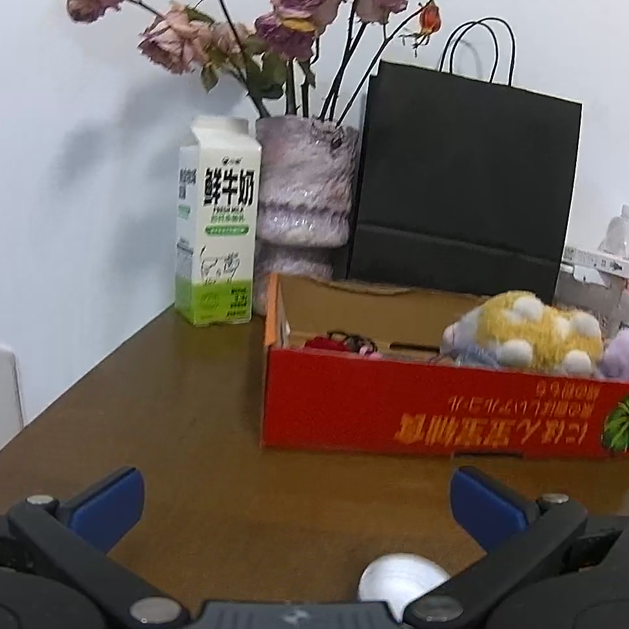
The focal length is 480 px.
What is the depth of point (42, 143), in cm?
63.5
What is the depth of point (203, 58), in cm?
40.7
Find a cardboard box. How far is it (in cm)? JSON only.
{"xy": [323, 400], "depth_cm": 29.3}
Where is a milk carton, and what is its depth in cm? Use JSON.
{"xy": [220, 158], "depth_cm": 47.1}
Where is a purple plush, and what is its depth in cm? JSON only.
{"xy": [628, 362], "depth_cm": 31.4}
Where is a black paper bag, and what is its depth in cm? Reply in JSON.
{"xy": [466, 170], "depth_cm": 49.6}
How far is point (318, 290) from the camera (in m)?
0.498
